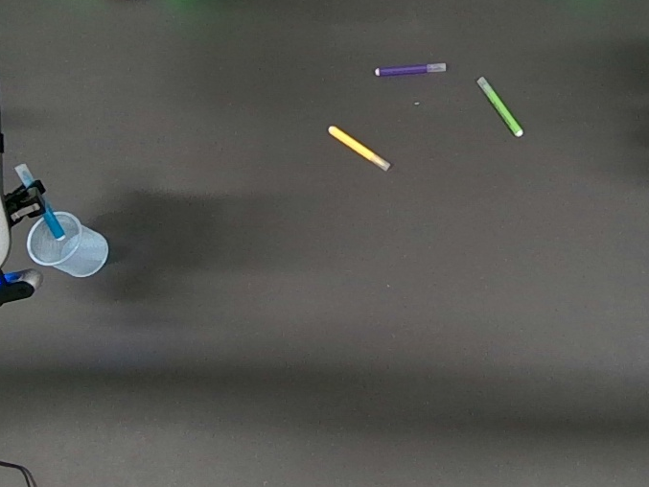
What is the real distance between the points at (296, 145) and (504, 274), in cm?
43.0
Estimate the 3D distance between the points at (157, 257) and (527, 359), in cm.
63.7
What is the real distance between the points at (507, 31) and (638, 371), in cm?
64.2
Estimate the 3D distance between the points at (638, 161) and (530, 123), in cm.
19.8
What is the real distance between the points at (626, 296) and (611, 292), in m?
0.024
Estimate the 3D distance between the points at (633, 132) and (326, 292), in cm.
61.2
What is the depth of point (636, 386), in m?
0.969
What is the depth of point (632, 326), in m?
1.001
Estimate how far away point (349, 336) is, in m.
1.018
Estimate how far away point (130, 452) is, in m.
0.968
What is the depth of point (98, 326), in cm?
103.2
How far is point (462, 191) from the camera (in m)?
1.092
